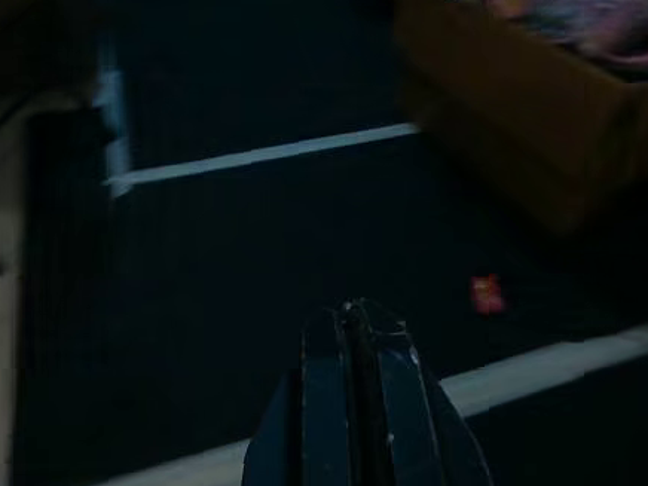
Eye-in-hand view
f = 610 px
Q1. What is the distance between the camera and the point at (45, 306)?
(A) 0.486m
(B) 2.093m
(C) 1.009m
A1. C

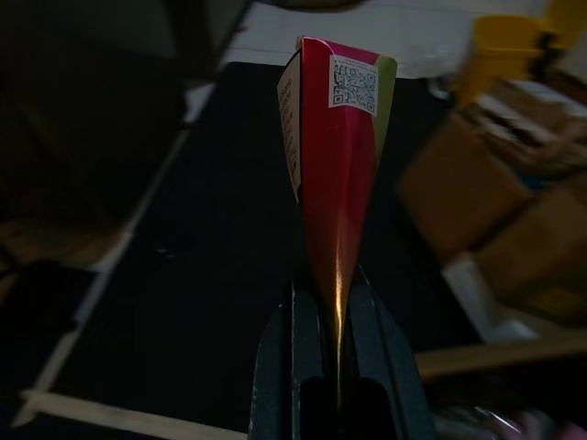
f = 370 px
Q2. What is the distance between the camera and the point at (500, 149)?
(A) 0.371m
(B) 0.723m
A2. B

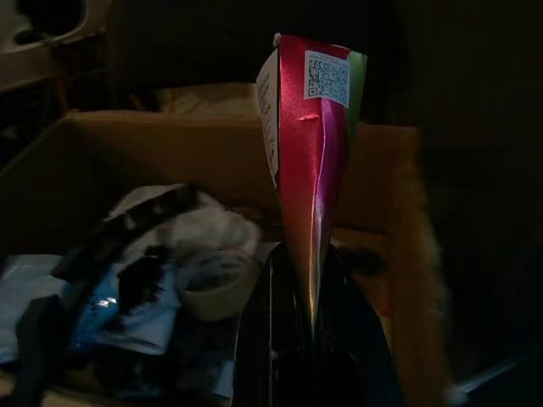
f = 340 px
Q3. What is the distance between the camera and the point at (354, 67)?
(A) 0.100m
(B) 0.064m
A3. A

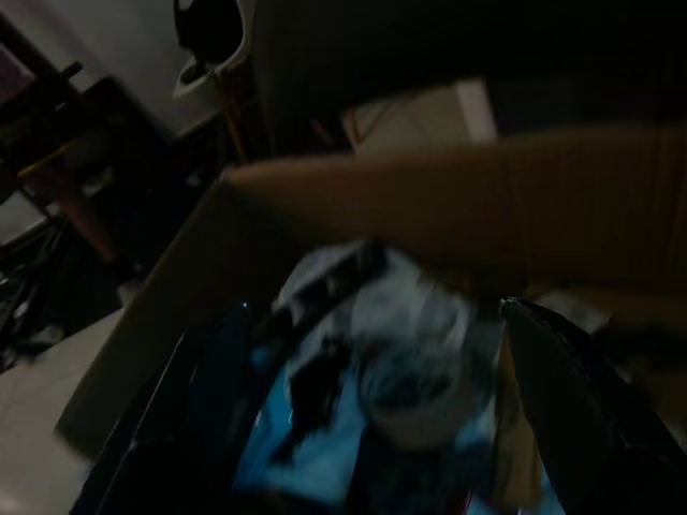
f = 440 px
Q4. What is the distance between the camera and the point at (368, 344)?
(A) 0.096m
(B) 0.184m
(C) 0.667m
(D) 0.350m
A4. D

